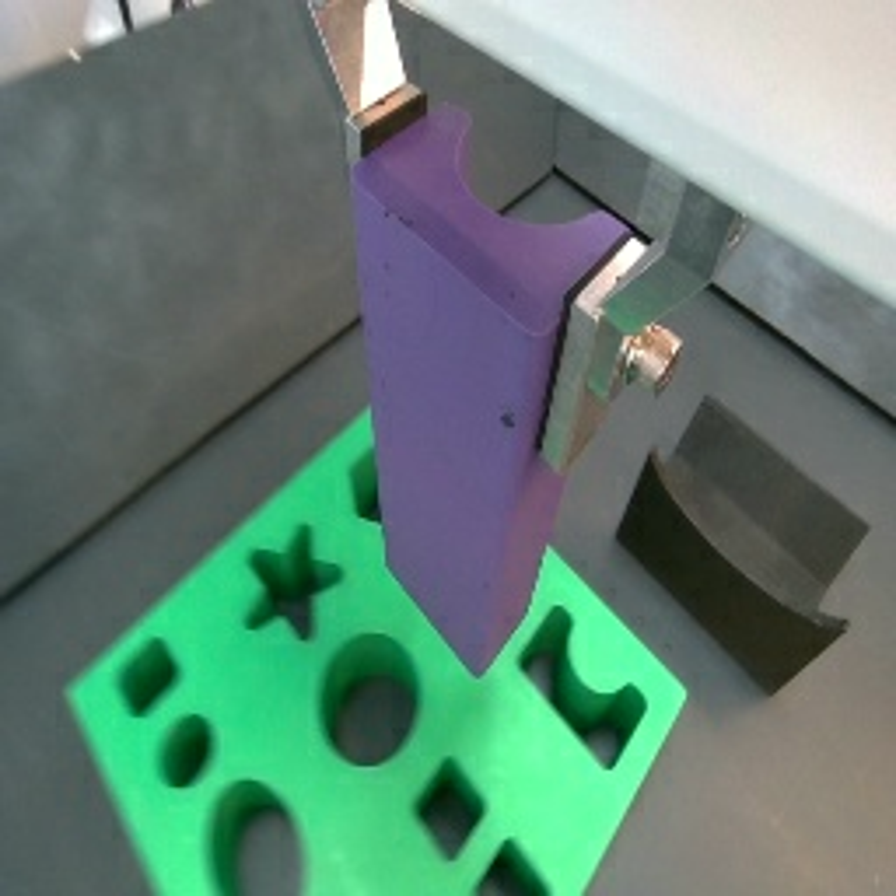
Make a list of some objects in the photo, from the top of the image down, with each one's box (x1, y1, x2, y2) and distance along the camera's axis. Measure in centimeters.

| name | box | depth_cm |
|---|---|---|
| black curved block | [616, 399, 868, 693] | 37.5 |
| green shape sorting board | [70, 416, 686, 896] | 27.6 |

